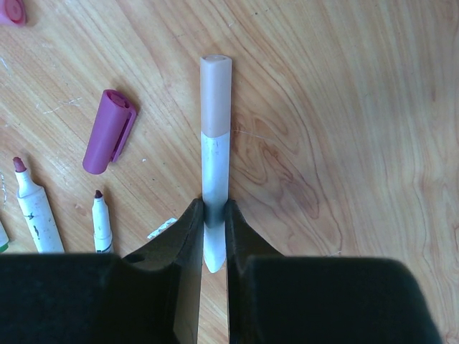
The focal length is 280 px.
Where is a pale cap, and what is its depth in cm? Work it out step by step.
Pixel: (216, 94)
Edges: (216, 54), (216, 136)
Span in the image = 136 - 54 = 82 px
Actual span ~ 3.1 cm
Distance = focal length * actual span / span in the image = 280 * 3.1 / 82 = 10.6 cm
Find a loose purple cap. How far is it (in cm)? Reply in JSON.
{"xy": [110, 130], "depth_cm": 11.8}
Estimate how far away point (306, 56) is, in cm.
10.6
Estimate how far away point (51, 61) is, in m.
0.113
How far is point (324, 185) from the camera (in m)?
0.140
